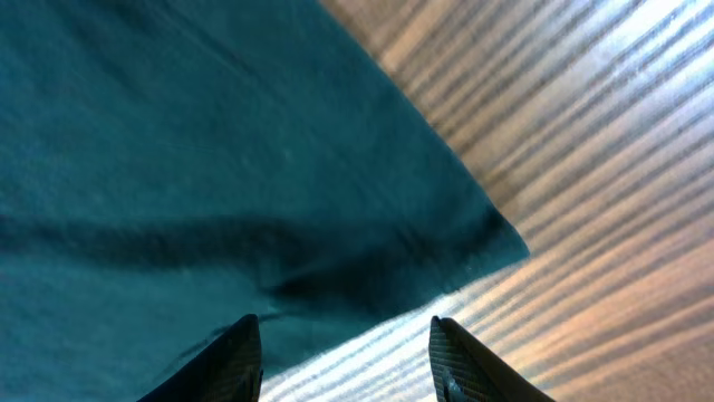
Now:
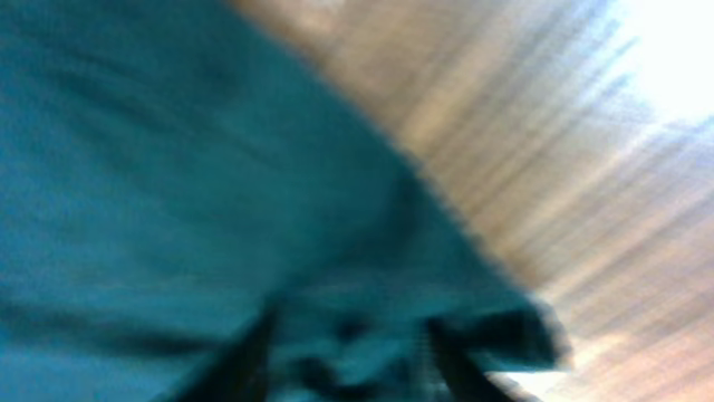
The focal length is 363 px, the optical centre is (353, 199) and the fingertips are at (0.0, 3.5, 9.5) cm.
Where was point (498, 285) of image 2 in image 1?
[474, 193]
